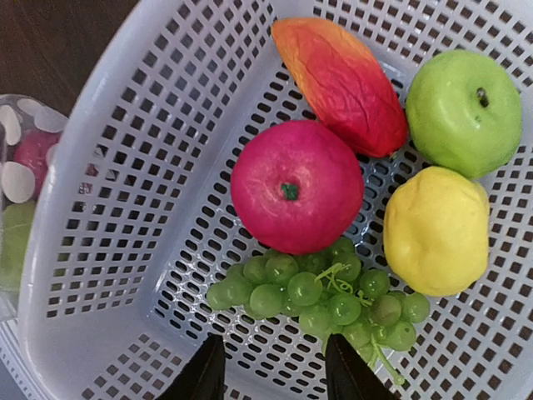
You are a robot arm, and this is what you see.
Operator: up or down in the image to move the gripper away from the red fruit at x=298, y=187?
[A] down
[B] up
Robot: [A] down
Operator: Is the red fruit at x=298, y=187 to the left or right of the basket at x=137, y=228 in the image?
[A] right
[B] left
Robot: [A] right
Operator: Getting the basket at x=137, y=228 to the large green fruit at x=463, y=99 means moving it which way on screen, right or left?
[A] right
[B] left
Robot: [A] right
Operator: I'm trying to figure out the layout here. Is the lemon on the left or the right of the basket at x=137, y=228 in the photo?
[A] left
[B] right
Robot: [B] right
